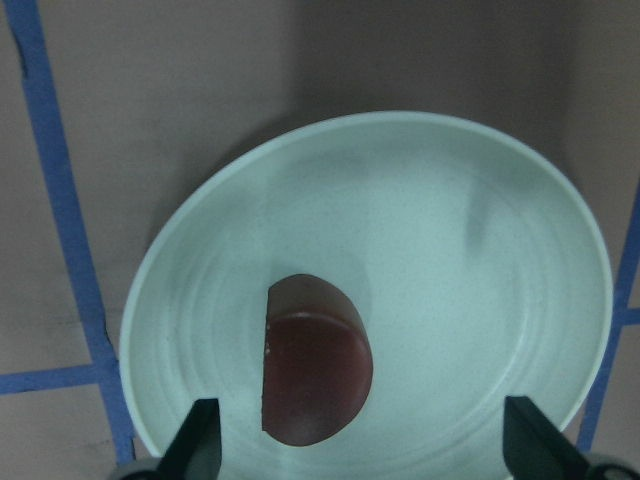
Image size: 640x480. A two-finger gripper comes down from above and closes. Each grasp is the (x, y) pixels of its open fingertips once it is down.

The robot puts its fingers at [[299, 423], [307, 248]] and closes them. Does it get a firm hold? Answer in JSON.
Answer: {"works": true}

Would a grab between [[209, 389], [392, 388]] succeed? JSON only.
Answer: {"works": true}

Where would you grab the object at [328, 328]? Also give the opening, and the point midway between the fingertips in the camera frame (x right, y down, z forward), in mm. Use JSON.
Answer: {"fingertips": [[235, 344], [385, 339]], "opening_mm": 64, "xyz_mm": [-5, 44, 196]}

